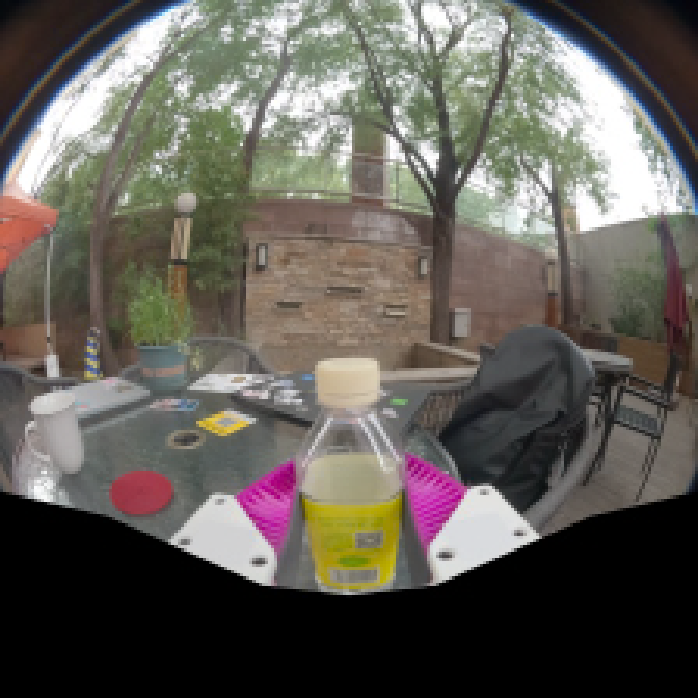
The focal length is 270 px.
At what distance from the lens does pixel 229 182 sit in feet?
7.404

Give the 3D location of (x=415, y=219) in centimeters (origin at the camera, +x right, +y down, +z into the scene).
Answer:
(92.3, -180.8, 348.1)

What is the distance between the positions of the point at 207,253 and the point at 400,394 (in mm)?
2501

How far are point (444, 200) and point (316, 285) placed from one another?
7.025 ft

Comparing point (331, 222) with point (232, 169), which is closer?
point (232, 169)

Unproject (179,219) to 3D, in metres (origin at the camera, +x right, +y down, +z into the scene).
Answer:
(-1.622, -1.209, 1.975)

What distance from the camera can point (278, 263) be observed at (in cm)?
308.7

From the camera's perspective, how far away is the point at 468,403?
21.63 inches

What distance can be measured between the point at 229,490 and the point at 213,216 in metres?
2.824

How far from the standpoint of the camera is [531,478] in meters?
0.344

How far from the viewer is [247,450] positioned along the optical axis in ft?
1.162

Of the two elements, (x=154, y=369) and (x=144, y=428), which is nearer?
(x=144, y=428)

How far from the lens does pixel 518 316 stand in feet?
13.717

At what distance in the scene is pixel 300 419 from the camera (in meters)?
0.450

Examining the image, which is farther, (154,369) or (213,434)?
(154,369)

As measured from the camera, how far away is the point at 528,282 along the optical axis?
4.096 metres

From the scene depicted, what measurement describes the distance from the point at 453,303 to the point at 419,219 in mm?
1326

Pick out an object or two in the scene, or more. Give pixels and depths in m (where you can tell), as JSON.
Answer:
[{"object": "brick wall", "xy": [328, 297], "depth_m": 3.310}, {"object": "glass patio table", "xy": [188, 462]}, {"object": "white cup", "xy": [57, 440]}, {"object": "clear plastic bottle", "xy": [350, 468]}]
